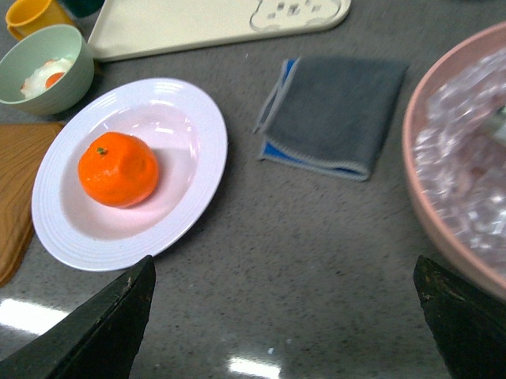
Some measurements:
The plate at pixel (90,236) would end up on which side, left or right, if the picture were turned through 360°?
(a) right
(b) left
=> (b) left
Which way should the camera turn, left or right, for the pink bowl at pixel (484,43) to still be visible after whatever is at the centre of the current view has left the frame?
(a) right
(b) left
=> (a) right
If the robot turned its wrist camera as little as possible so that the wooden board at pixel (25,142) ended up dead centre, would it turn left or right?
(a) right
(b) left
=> (b) left
